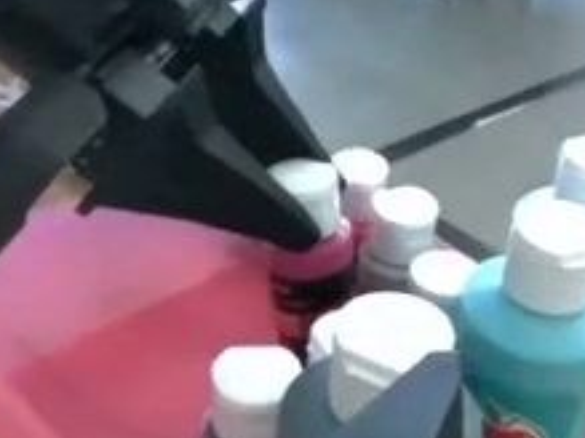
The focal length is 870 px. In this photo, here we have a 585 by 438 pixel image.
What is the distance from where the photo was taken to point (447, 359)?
10.2 cm

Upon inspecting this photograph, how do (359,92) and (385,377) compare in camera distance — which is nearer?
(385,377)

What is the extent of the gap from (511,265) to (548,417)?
0.046 m

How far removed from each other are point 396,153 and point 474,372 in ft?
6.879

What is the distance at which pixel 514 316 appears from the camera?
0.780 ft

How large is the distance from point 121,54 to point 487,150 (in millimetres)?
2161

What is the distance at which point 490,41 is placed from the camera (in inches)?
117.81

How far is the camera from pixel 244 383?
268 mm

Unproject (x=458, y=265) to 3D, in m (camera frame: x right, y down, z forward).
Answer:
(0.063, 0.017, 0.322)

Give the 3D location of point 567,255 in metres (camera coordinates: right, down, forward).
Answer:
(0.074, 0.009, 0.224)

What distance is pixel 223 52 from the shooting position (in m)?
0.333

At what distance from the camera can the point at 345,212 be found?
0.378m

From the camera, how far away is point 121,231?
0.418 m

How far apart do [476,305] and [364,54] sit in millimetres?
2652

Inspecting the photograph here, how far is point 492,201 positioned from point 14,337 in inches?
72.97

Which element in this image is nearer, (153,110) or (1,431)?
(153,110)

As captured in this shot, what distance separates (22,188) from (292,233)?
3.79 inches

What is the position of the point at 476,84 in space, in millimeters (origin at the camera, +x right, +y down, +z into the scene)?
(585, -427, 2702)

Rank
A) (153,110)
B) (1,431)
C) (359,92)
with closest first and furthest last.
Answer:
(153,110)
(1,431)
(359,92)

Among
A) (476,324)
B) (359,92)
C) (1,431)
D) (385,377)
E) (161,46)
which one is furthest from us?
(359,92)

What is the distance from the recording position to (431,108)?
2560mm

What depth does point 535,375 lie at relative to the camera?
23.4 centimetres

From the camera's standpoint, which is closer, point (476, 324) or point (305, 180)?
point (476, 324)
